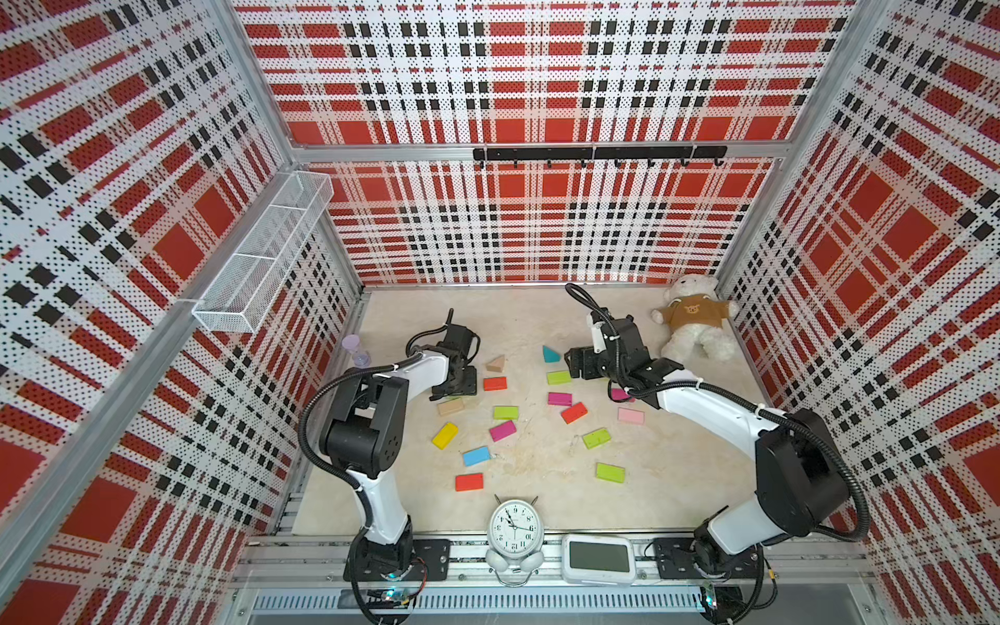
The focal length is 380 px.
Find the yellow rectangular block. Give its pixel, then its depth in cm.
(449, 432), 91.6 cm
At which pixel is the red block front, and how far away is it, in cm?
(468, 482), 84.8 cm
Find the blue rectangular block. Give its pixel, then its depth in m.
(480, 454), 0.884 m
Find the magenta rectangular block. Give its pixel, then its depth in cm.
(499, 433), 91.9 cm
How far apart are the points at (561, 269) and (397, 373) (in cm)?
80.6
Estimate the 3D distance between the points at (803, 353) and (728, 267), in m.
0.360
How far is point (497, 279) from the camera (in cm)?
128.6
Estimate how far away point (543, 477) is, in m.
0.856
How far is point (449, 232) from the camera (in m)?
1.137
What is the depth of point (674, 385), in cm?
59.3
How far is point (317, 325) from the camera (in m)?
1.061
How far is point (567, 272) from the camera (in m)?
1.276
